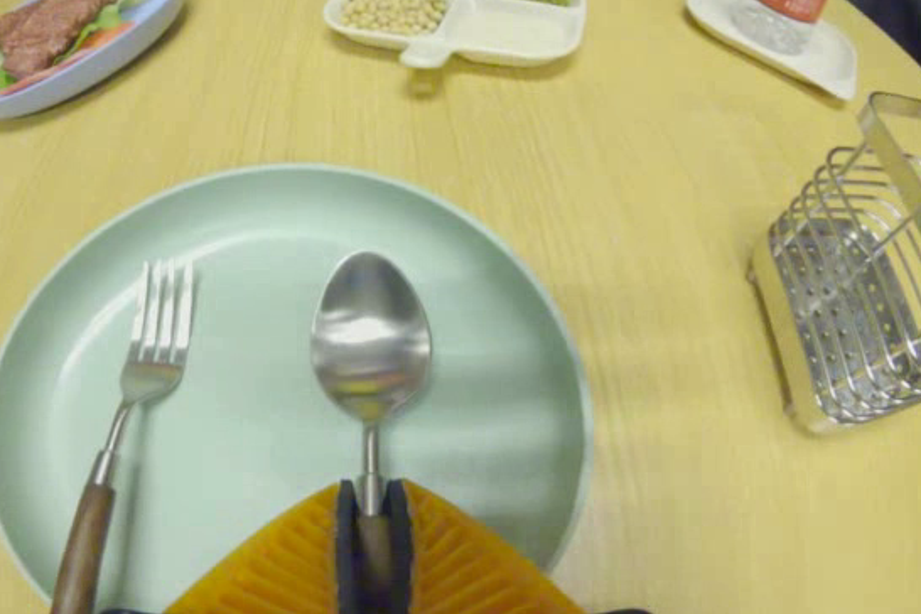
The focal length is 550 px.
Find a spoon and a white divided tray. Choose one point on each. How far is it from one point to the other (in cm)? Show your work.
Spoon: at (366, 329), depth ≈ 17.4 cm
White divided tray: at (501, 29), depth ≈ 29.1 cm
Offset across the image ≈ 19.5 cm
Depth offset = 29.1 - 17.4 = 11.7 cm
Distance = √(offset across the image² + depth offset²) = √(19.5² + 11.7²) = 22.7 cm
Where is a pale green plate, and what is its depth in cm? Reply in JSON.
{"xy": [247, 439], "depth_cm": 16.6}
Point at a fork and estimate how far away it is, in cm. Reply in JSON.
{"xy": [156, 355], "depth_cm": 18.1}
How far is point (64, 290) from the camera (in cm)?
18.0
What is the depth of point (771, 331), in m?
0.181
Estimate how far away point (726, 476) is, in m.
0.148
